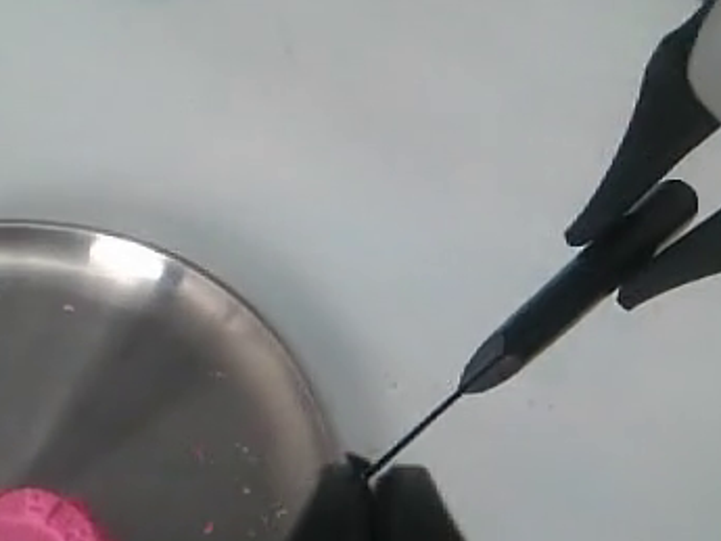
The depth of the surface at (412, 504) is 10 centimetres.
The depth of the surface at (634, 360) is 47 centimetres.
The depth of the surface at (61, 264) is 44 centimetres.
